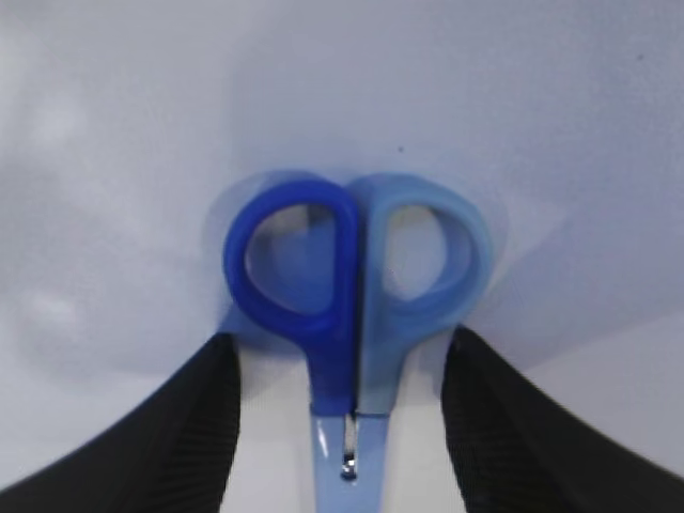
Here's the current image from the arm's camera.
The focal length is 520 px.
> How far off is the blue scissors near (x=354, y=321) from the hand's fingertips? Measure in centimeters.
1.4cm
